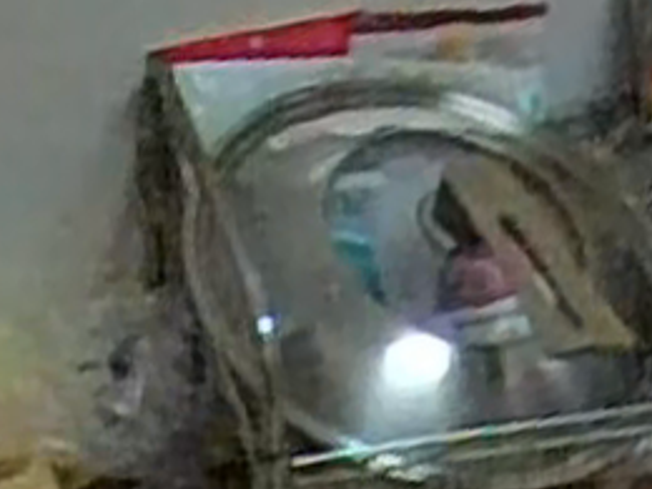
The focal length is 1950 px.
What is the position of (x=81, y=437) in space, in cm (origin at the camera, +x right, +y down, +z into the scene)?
(-15.7, 12.4, 125.1)

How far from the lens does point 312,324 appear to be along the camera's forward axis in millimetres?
1202

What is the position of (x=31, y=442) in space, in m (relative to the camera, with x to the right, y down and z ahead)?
(-0.189, 0.127, 1.253)

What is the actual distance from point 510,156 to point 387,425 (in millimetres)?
191

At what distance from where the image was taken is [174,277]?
1.252 m

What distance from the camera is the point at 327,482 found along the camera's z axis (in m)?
1.066

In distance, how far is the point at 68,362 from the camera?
4.128 ft

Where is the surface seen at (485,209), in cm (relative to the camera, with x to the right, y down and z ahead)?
(10.0, -2.2, 123.1)

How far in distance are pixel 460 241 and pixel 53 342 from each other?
270 millimetres

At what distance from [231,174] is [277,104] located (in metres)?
0.061

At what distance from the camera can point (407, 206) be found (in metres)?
1.224

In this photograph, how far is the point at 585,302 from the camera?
123.6cm

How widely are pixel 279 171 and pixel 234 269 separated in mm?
70

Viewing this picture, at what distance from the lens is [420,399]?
1.200 m

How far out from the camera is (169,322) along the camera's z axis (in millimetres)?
1248

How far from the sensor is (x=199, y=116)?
1270 millimetres

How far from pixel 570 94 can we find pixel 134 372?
0.356 m

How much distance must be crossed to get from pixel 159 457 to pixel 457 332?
21.0cm
